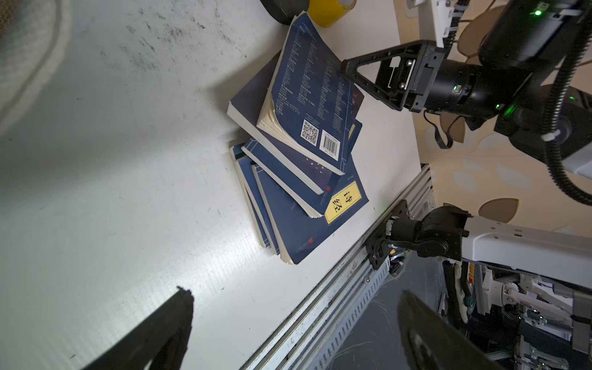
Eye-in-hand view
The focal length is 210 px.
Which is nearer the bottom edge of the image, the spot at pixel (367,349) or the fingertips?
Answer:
The spot at pixel (367,349).
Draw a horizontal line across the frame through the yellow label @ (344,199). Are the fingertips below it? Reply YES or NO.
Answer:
YES.
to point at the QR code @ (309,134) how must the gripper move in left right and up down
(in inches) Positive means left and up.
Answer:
(-0.7, 1.0)
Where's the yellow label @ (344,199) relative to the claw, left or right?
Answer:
right
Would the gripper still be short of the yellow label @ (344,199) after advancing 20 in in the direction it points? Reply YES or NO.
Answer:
NO.
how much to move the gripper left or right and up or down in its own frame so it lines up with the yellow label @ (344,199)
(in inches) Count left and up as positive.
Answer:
(-3.1, -3.2)
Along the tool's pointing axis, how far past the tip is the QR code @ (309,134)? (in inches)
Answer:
7.5
